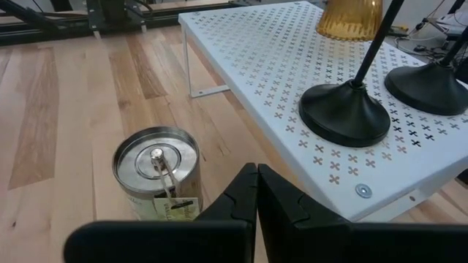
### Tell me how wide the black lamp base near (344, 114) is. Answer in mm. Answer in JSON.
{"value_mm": 43}

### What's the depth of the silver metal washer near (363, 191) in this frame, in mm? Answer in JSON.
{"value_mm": 142}

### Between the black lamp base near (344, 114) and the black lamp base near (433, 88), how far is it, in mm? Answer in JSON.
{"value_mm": 100}

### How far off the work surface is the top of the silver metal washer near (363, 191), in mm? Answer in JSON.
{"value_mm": 137}

